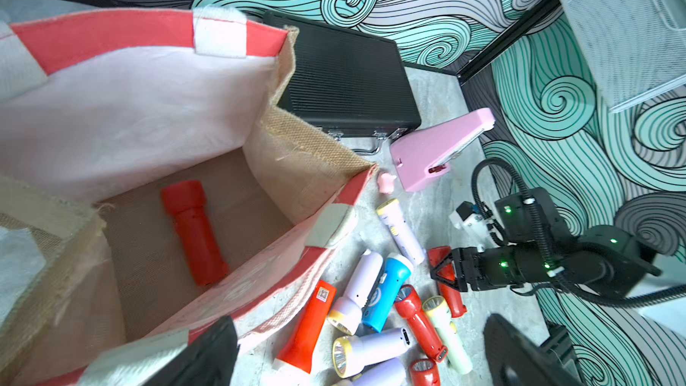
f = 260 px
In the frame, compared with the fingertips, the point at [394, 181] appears higher.
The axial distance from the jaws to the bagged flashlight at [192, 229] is 18.9cm.
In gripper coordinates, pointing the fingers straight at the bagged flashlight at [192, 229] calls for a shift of 20.3cm to the left and 10.4cm down.
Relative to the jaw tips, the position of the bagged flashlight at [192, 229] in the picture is higher.
